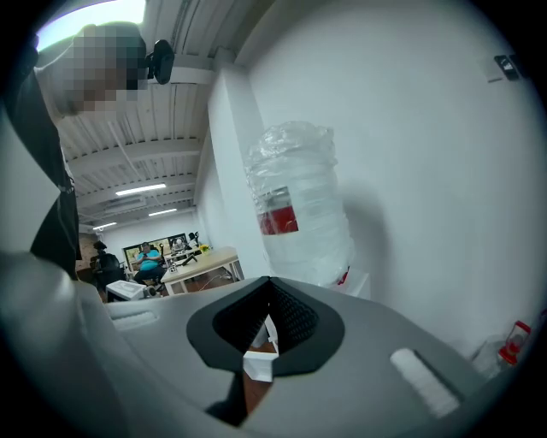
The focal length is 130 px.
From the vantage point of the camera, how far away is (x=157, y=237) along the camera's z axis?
3508mm

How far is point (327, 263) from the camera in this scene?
0.912 ft

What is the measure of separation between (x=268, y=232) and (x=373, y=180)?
0.44m

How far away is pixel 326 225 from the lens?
272 millimetres

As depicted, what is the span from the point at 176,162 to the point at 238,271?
2.79 meters

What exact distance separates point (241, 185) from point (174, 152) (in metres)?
2.19

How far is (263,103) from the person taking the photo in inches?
29.32

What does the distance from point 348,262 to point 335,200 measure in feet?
0.52

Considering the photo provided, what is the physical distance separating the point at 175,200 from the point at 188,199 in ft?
1.46

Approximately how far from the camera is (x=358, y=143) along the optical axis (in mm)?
416

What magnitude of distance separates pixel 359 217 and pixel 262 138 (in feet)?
1.57

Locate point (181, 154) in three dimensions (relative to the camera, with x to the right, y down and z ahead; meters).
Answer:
(-1.751, -1.181, 2.019)

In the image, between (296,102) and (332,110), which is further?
(296,102)

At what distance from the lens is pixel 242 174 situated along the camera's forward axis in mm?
717

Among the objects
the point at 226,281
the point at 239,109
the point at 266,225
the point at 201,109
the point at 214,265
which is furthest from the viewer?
the point at 226,281

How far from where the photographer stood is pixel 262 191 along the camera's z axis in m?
0.30

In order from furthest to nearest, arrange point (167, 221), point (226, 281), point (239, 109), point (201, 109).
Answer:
point (167, 221) → point (226, 281) → point (201, 109) → point (239, 109)

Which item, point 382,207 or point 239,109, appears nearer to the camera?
point 382,207

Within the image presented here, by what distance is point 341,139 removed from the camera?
464 mm

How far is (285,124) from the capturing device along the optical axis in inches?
10.79

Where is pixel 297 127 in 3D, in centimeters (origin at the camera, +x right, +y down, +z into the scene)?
(5.6, -20.8, 26.3)

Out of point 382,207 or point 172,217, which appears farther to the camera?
point 172,217

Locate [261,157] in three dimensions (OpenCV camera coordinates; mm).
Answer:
(-30, -137, 286)
